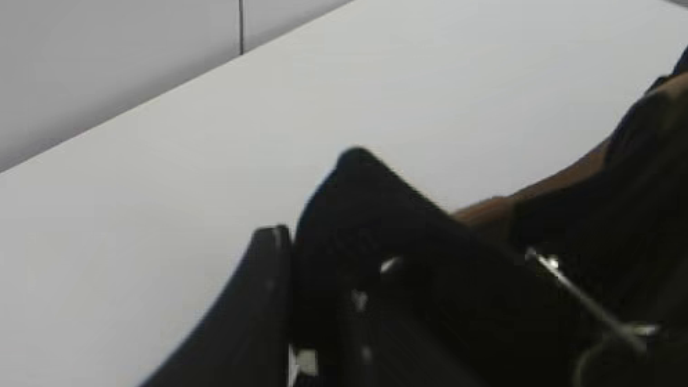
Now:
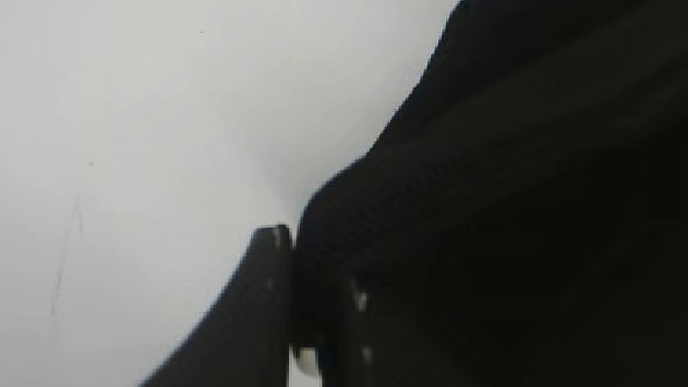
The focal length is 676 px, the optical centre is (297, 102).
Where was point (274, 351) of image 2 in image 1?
on the gripper
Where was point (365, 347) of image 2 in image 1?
on the gripper
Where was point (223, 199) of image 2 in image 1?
out of view
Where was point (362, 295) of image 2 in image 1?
on the gripper
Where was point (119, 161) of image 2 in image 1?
out of view
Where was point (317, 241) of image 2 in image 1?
on the gripper
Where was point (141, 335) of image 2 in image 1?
out of view
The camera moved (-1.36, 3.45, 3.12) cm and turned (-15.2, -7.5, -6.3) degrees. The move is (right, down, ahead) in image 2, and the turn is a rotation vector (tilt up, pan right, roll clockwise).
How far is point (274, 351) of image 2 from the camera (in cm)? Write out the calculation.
Same point in image 1: it moves with the camera, so can't triangulate
Depth by eye: about 8.0 cm
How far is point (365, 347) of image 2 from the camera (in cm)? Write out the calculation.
Same point in image 1: it moves with the camera, so can't triangulate
Depth by eye: about 8.0 cm
